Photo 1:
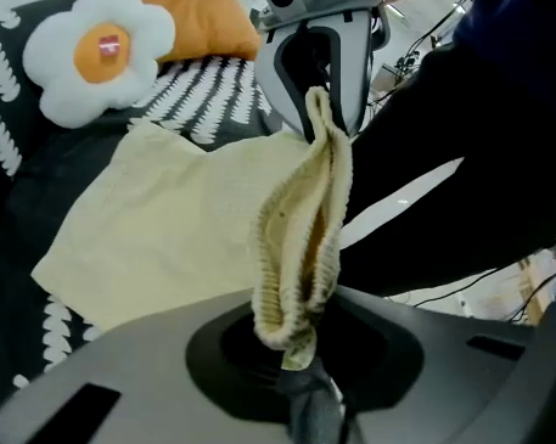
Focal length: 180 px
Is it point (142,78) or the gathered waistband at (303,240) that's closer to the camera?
gathered waistband at (303,240)
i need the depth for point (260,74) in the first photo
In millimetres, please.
119
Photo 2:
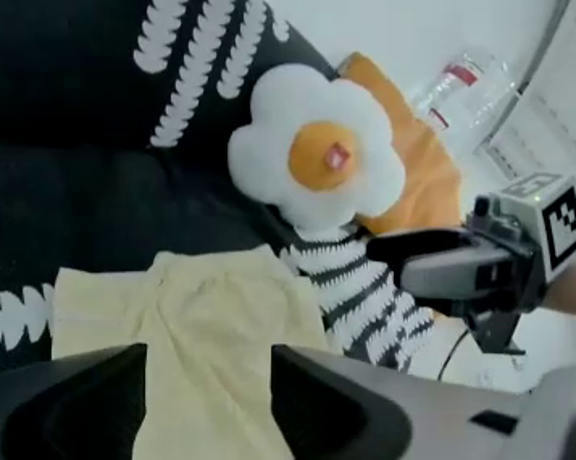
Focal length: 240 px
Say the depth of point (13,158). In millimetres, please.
143
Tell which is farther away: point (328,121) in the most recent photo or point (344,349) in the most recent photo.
point (328,121) in the most recent photo
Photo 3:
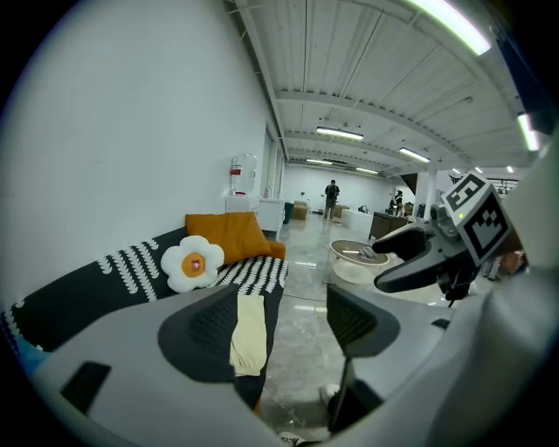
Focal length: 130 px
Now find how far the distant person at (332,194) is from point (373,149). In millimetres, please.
2149
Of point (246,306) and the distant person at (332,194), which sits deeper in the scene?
distant person at (332,194)
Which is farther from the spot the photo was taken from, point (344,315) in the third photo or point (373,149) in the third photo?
point (373,149) in the third photo
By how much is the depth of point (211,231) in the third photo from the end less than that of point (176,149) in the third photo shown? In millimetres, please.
369
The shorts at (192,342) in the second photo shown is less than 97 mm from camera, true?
no
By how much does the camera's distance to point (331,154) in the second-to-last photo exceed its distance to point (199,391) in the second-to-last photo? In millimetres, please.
263
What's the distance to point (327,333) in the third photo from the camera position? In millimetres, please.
756
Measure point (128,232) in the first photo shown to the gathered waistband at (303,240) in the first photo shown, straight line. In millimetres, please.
223
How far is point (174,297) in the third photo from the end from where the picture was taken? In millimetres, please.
184
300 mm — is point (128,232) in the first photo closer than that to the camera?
yes
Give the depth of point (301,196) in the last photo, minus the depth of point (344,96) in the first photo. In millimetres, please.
4897
